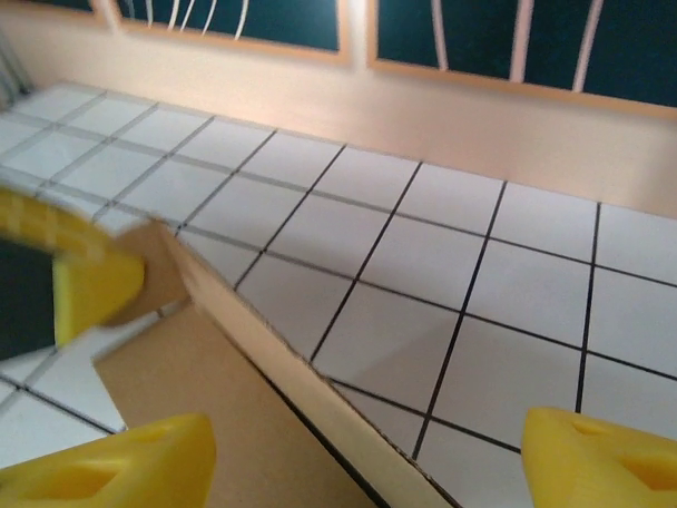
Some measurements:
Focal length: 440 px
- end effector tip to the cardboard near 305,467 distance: 7.1 cm.
